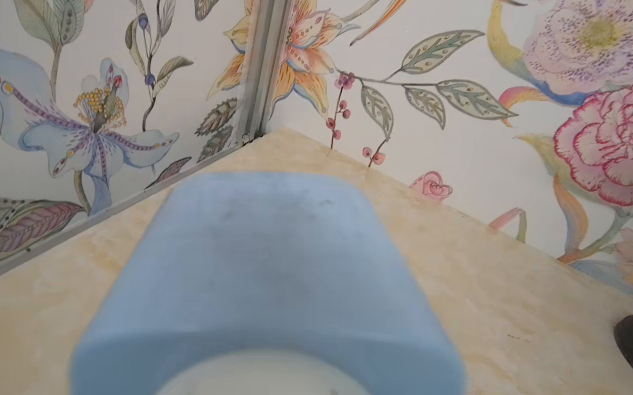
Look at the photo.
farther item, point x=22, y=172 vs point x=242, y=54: point x=242, y=54
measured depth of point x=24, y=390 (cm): 19.0
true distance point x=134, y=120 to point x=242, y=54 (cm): 19.4
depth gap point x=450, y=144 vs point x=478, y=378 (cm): 18.3
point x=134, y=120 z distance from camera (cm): 37.7
